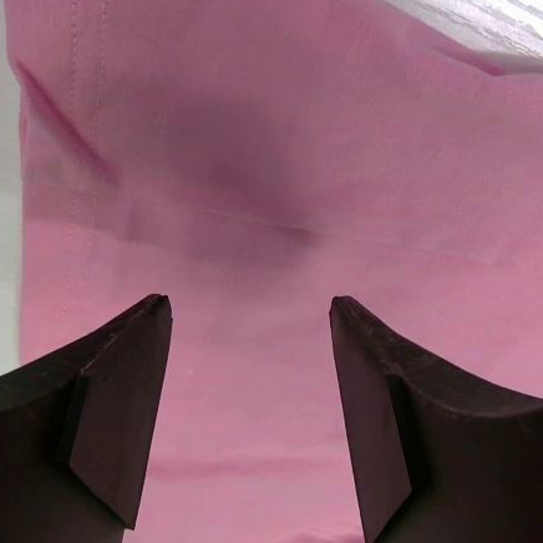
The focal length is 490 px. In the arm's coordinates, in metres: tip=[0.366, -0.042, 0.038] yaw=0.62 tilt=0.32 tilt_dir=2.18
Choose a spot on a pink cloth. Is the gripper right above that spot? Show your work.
Pink cloth: at (365, 169)
Spot straight below the gripper: (251, 258)
Gap right in the picture: about 0.036 m
Gap up in the picture: about 0.035 m
Picture right, in the arm's axes = (cos(yaw), sin(yaw)) = (cos(0.62), sin(0.62)) = (0.814, 0.581)
Picture up, in the arm's axes = (-sin(yaw), cos(yaw)) = (-0.581, 0.814)
Move = gap right * picture right + gap up * picture up = 0.036 * (0.814, 0.581) + 0.035 * (-0.581, 0.814) = (0.009, 0.049) m
New position = tip + move = (0.366, -0.042) + (0.009, 0.049) = (0.375, 0.007) m
Distance to move = sqrt(0.009^2 + 0.049^2) = 0.050 m
Lined up (within 0.02 m)? 0.050 >= 0.02, so no
